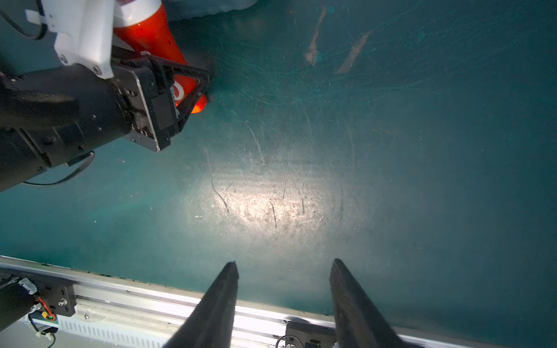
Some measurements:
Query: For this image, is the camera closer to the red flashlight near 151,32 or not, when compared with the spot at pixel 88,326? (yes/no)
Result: yes
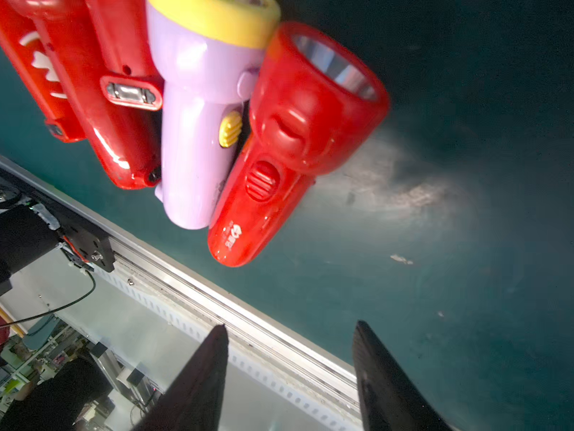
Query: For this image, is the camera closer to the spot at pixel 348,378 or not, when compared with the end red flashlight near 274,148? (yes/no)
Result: no
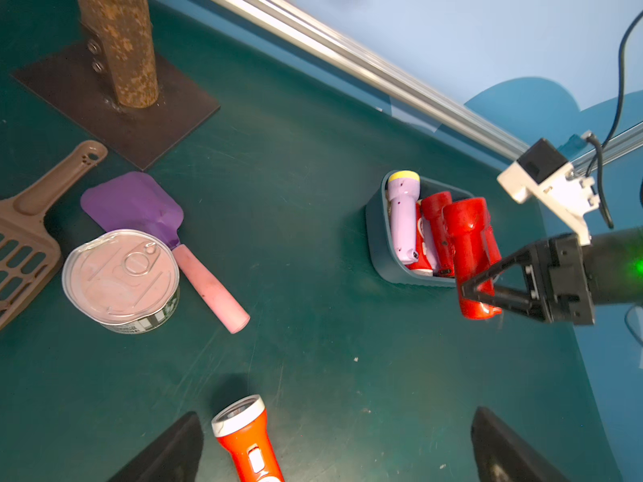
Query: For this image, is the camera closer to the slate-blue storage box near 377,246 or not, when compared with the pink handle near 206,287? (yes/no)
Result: no
